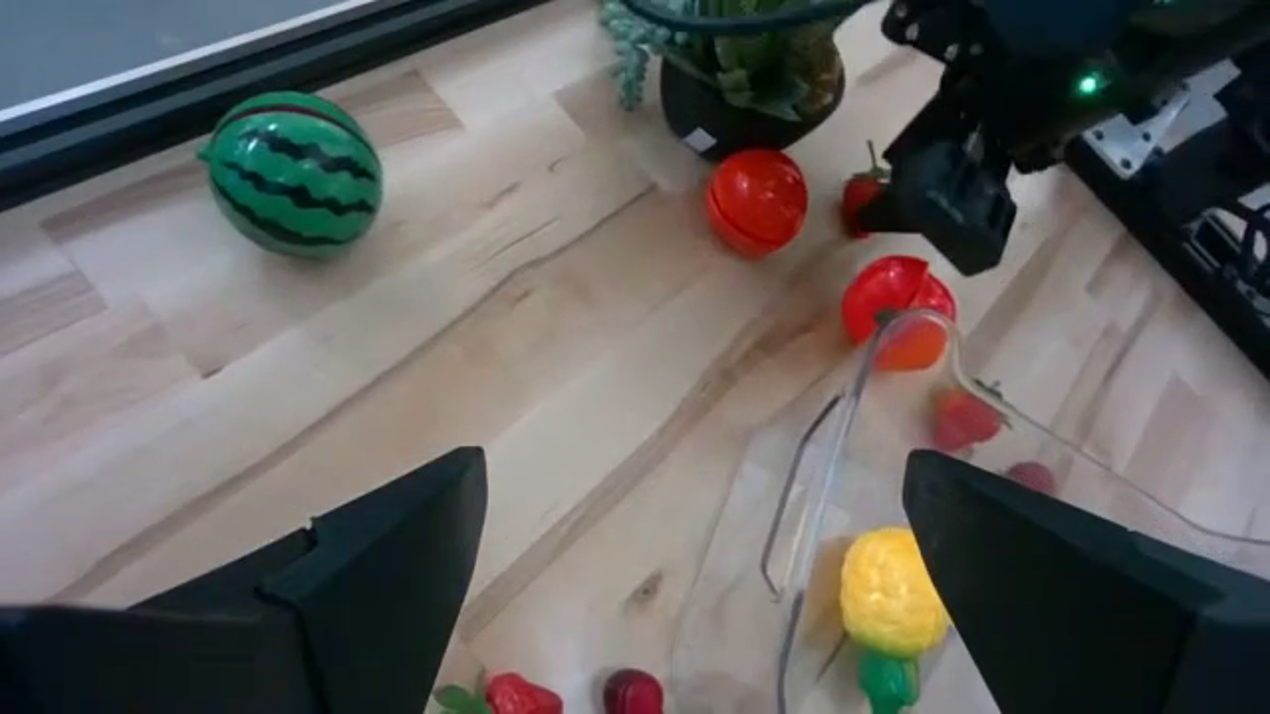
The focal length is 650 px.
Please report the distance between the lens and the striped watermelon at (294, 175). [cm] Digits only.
23.1
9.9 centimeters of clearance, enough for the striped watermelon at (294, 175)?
Yes
